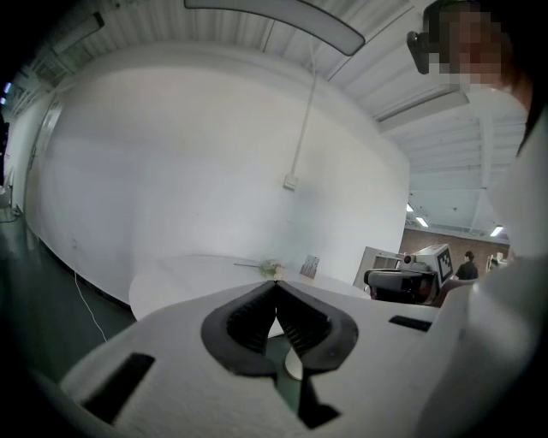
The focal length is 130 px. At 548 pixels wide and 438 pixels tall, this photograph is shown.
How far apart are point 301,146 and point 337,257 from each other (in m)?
1.003

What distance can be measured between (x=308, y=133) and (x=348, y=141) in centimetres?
47.2

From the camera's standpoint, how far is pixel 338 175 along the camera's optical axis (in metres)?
1.022

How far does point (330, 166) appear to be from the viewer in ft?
3.254

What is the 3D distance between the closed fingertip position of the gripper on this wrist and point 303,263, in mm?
945

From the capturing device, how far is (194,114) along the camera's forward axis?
65.6cm

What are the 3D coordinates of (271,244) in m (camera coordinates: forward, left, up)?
(0.886, 0.028, -0.180)

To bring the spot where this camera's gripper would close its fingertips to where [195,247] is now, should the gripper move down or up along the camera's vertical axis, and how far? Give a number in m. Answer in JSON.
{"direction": "down", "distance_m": 0.133}

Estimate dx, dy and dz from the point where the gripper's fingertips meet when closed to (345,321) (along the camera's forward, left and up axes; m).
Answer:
(-0.065, -0.024, 0.007)

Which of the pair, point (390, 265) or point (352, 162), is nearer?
point (352, 162)

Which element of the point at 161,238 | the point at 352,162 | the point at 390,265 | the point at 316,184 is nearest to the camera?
the point at 161,238

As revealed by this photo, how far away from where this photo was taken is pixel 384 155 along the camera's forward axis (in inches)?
49.17

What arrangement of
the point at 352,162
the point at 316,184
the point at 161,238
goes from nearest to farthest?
1. the point at 161,238
2. the point at 316,184
3. the point at 352,162

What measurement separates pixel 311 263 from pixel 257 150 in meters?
0.863

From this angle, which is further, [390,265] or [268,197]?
[390,265]

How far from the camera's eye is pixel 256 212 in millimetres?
840

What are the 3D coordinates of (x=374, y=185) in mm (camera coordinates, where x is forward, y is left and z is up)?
(1191, -1094, 368)

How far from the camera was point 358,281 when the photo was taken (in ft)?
3.843

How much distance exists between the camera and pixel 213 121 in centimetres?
70.2

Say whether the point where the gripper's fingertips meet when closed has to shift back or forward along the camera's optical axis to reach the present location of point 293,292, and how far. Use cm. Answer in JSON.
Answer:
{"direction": "back", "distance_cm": 2.3}

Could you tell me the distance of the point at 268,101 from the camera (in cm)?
79.2

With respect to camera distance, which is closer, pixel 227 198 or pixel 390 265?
pixel 227 198

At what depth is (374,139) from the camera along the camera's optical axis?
3.856ft

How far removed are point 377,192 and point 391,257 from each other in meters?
0.827

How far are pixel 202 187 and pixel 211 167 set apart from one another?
0.143 m

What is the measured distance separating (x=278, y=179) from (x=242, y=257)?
59.1cm

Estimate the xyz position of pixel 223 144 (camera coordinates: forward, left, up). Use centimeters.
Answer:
(73.9, 33.8, 48.6)
